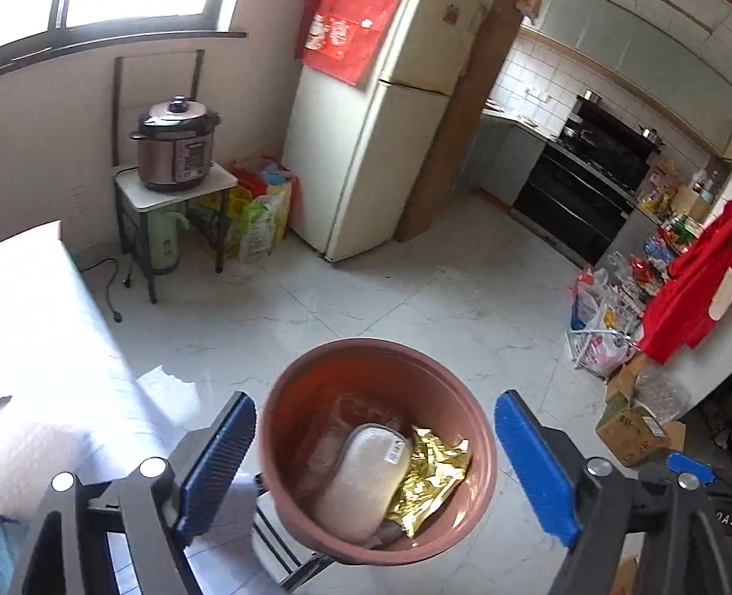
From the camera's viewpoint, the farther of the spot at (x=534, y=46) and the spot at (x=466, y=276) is the spot at (x=534, y=46).
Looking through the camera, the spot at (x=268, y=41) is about 1.17 m away.
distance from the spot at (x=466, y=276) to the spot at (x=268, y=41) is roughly 1.59 m
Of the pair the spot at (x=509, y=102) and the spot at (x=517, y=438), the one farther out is the spot at (x=509, y=102).
